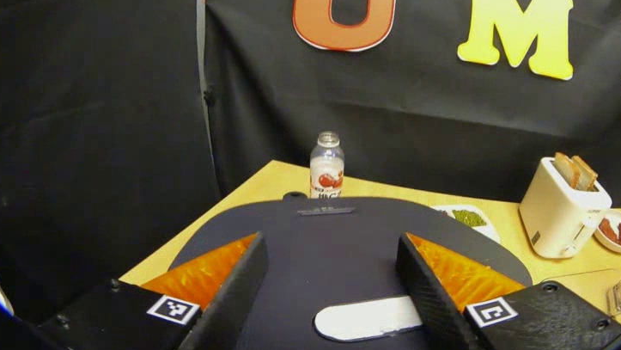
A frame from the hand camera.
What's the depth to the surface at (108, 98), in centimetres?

54.1

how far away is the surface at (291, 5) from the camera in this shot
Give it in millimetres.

591

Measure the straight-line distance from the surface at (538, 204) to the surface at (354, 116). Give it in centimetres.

50.6

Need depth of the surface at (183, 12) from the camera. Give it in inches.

23.2

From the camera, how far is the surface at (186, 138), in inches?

30.8

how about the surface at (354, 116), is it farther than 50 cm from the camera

Yes.

